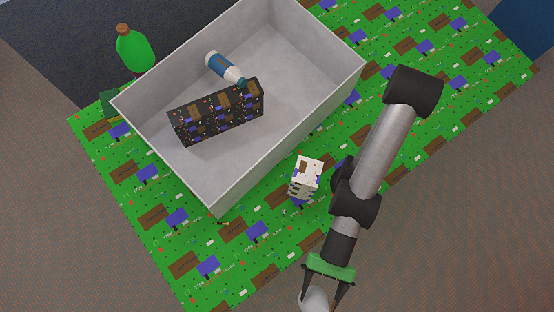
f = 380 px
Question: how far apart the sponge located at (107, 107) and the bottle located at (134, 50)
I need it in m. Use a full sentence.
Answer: The estimated distance from the bottle located at (134, 50) to the sponge located at (107, 107) is 0.3 metres.

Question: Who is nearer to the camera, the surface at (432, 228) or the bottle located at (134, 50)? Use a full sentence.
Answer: The surface at (432, 228) and the bottle located at (134, 50) differ in depth, and the closer of them is the bottle located at (134, 50).

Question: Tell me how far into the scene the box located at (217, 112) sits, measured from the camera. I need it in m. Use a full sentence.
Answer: From the lens, the box located at (217, 112) is about 1.1 metres away.

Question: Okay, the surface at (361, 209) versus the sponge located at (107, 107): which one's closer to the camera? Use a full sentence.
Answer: Checking the surface at (361, 209) against the sponge located at (107, 107), the one with less depth is the surface at (361, 209).

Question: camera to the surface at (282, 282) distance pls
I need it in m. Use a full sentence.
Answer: The surface at (282, 282) has a depth from the camera of 1.8 metres.

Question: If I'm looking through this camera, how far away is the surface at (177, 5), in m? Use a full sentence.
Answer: The surface at (177, 5) sits 1.5 metres from the camera.

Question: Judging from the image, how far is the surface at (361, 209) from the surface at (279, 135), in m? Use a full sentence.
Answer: The real-world distance between the surface at (361, 209) and the surface at (279, 135) is approximately 0.5 metres.

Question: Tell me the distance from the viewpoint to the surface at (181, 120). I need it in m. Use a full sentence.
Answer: The surface at (181, 120) is at a depth of 1.1 metres.

